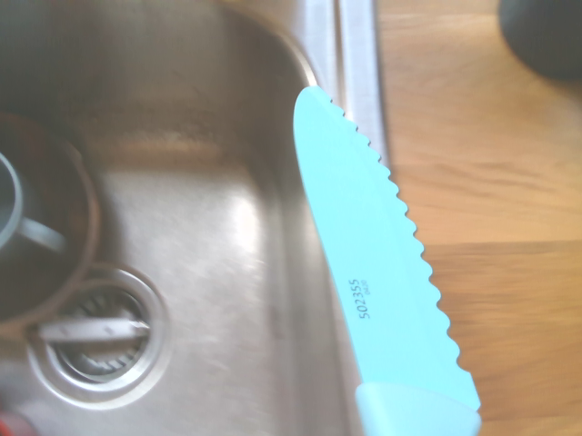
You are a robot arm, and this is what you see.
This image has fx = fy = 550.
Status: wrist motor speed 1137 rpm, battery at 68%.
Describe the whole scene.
A turquoise knife with a wavy edge is held up in front of a metal sink and a wooden countertop. A dark, round piece of cookware with a cup in it sits at the left of the sink, near the drain. Part of a dark object shows at the top right, on the counter.
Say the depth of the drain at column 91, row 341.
Roughly 486 millimetres
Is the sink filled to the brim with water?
No, the sink isn't filled with water.
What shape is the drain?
The drain is round.
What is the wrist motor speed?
1137 rpm
